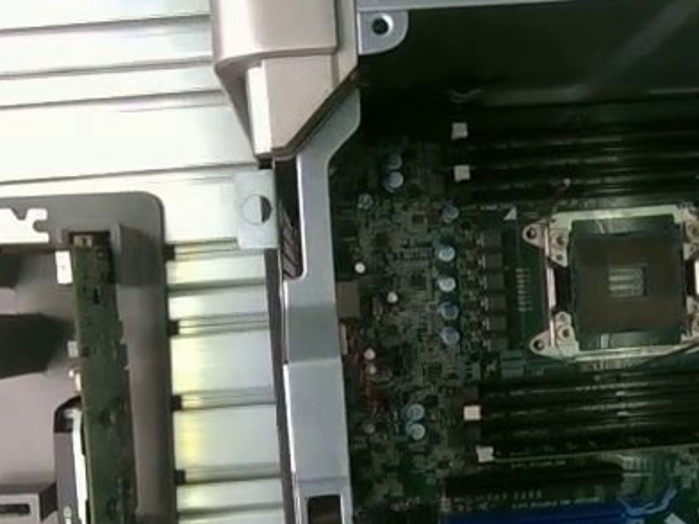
For pixel x=598, y=323 and pixel x=400, y=20, which is farther from the camera?
=> pixel x=598, y=323
What is the distance between the camera and pixel x=457, y=439? In metres, please. A rough figure will do. Number only.
=> 0.35
Along the viewing direction, how far away is pixel x=624, y=102? In metres, please. A rough figure will do. Number only.
=> 0.36
Need depth of pixel x=441, y=40 from the camera. In metres, please. A rough figure will do. Number only.
=> 0.24
Is pixel x=138, y=50 nearer than 0.2 meters to the camera or not?
=> No.
Can you measure pixel x=400, y=20 to pixel x=598, y=323? In metres, please. A rough figure will do. Number only.
=> 0.21
